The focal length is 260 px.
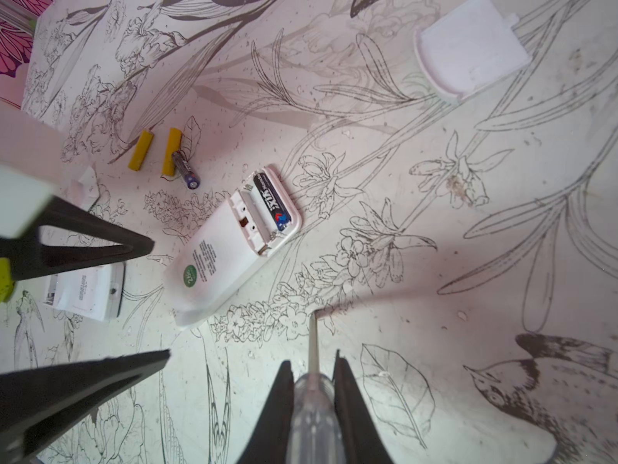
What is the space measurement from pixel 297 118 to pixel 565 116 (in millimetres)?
148

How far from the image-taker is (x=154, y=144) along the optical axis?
28.0 cm

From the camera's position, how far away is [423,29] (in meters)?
0.151

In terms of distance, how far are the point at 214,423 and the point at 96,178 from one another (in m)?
0.314

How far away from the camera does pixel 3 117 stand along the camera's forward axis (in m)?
0.083

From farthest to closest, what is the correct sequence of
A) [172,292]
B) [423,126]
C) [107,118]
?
[107,118], [172,292], [423,126]

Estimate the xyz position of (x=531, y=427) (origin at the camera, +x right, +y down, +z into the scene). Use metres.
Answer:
(0.095, 0.078, 0.111)

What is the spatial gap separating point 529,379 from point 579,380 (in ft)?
0.054

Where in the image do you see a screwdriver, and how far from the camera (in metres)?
(311,386), 0.080 metres

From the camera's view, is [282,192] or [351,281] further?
[282,192]

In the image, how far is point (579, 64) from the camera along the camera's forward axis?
0.115 m

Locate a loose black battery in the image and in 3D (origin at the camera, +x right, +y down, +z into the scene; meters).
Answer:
(185, 170), at (-0.112, -0.052, 0.238)

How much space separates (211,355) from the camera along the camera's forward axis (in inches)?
8.06

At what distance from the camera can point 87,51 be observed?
406 mm

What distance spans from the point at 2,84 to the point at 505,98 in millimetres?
907

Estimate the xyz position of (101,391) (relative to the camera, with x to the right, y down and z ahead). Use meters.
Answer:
(-0.108, 0.078, 0.139)

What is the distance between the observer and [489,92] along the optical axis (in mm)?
132

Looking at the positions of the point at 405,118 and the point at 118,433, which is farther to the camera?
the point at 118,433

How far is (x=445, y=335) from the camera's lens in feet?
0.427
